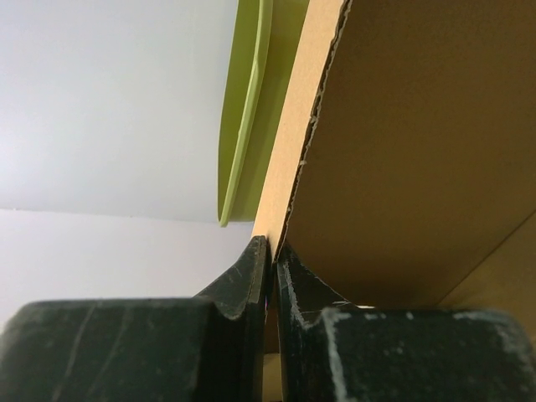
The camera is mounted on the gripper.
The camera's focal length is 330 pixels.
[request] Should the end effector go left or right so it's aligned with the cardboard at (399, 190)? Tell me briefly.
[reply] right
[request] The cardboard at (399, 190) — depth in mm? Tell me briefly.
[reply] The depth is 190 mm.
